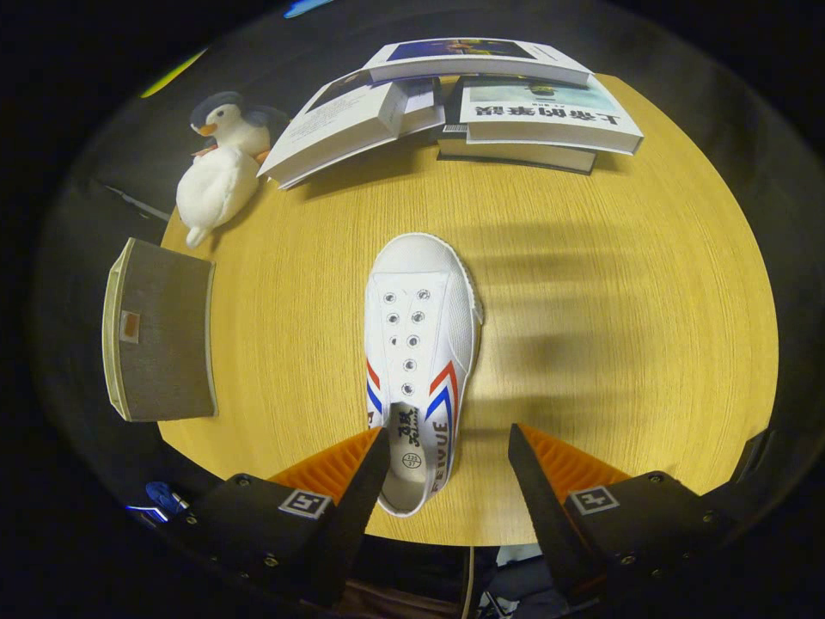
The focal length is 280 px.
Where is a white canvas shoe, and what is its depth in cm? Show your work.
Pixel: (424, 315)
Endpoints: (367, 374), (467, 374)
Apparent size = 467 - 367 = 100 px
True size ≈ 6.9 cm
Distance from the camera = focal length × true size / apparent size = 280 × 6.9 / 100 = 19.3 cm
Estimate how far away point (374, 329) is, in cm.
19.2
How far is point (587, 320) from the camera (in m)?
0.208
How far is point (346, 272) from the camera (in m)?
0.265
